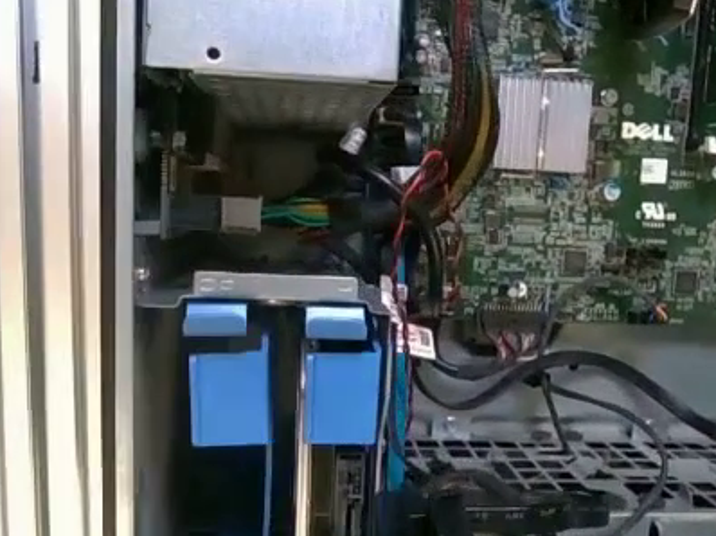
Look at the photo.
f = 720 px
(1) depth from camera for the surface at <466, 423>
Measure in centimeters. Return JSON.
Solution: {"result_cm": 35}
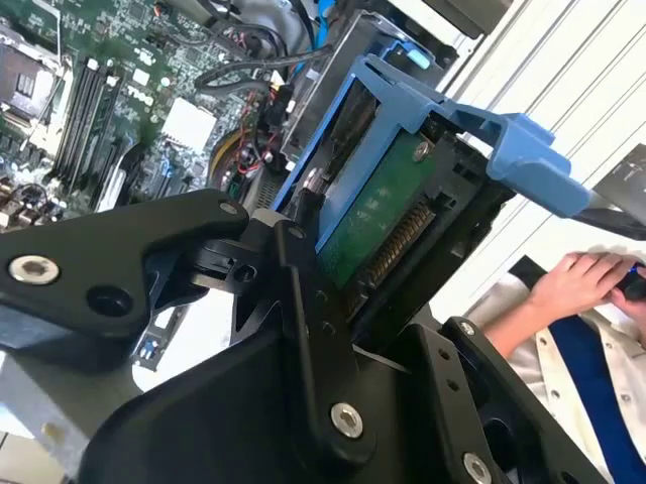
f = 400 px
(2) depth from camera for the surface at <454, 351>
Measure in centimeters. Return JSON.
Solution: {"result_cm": 10}
